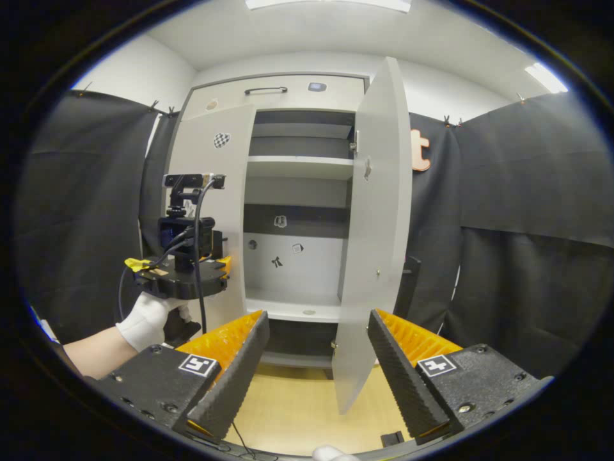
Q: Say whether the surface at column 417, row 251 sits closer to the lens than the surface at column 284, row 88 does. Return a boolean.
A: False
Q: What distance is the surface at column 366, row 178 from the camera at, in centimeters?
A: About 33.0 cm.
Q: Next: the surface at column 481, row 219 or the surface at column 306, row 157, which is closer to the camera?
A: The surface at column 306, row 157.
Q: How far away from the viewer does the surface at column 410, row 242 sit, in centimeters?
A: About 99.0 cm.
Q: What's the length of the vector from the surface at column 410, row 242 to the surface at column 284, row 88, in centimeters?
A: About 97.8 cm.
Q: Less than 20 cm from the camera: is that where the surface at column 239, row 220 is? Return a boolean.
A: False
